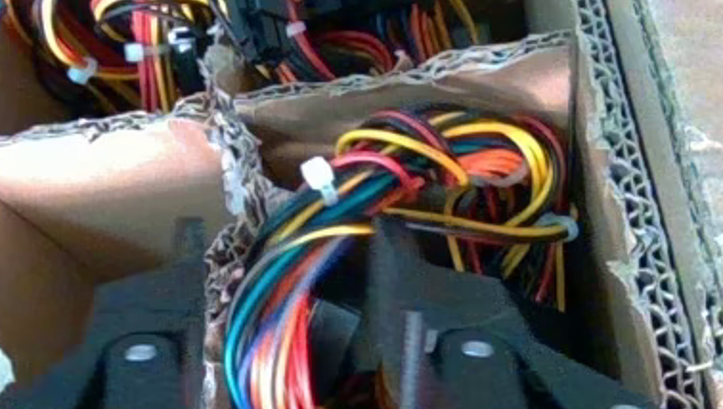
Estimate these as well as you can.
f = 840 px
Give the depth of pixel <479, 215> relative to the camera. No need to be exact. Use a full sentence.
The distance between the lens and pixel <479, 215> is 19 centimetres.
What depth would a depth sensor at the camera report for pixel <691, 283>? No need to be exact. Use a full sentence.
In this image, the depth of pixel <691, 283> is roughly 15 centimetres.
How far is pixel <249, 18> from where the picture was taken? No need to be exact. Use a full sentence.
The distance from the camera to pixel <249, 18> is 18 centimetres.
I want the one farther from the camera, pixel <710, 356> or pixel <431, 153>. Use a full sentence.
Seen from the camera, of pixel <710, 356> and pixel <431, 153> the further one is pixel <431, 153>.
